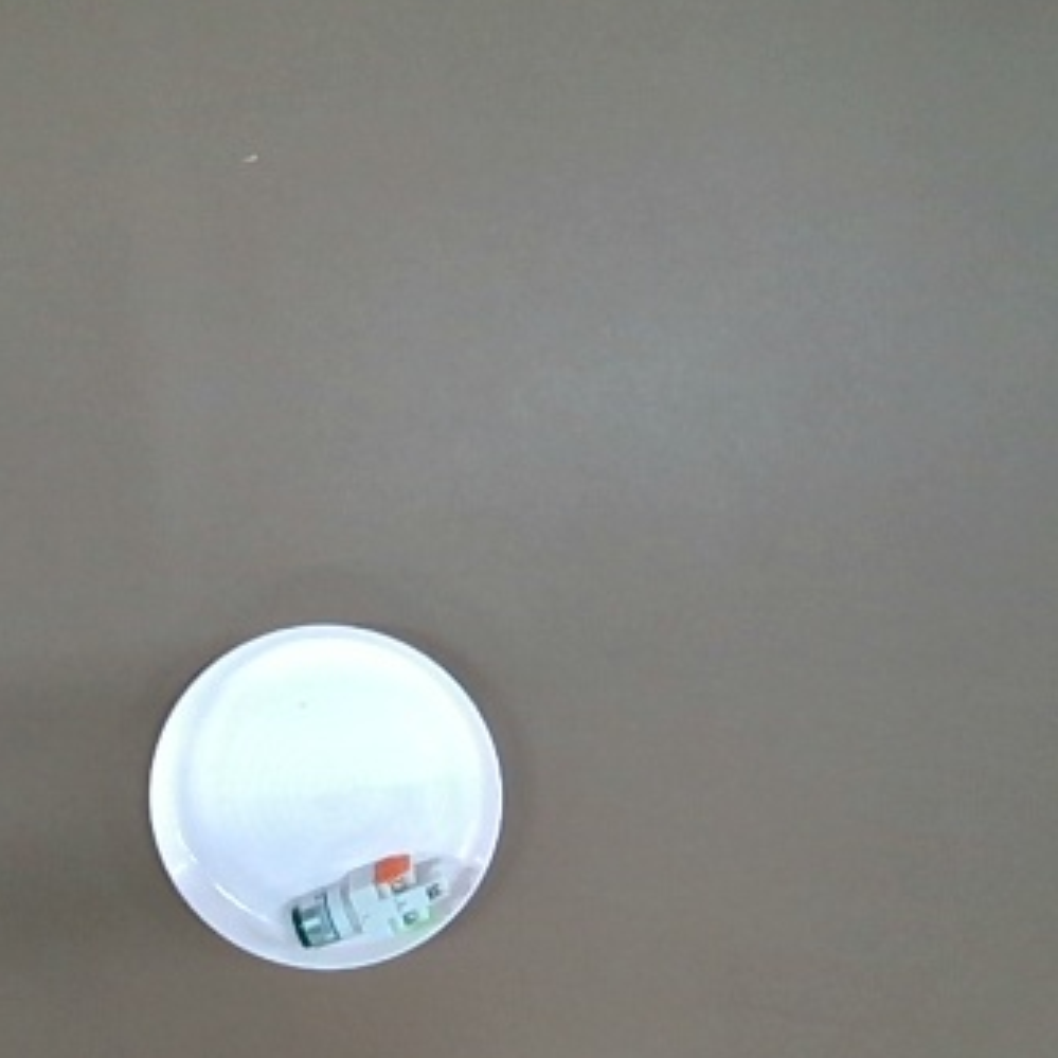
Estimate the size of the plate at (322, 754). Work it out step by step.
Actual span ≈ 18.4 cm
Opposite edges: (150, 795), (500, 795)
Span in the image = 500 − 150 = 350 px
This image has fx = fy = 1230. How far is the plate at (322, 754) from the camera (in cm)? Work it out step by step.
Depth = focal length × actual span / span in the image = 1230 × 18.4 / 350 = 64.7 cm
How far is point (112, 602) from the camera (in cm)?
64.9
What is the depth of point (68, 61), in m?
0.613
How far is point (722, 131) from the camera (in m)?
0.617
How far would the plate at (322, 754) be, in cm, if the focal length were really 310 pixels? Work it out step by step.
Depth = focal length × actual span / span in the image = 310 × 18.4 / 350 = 16.3 cm
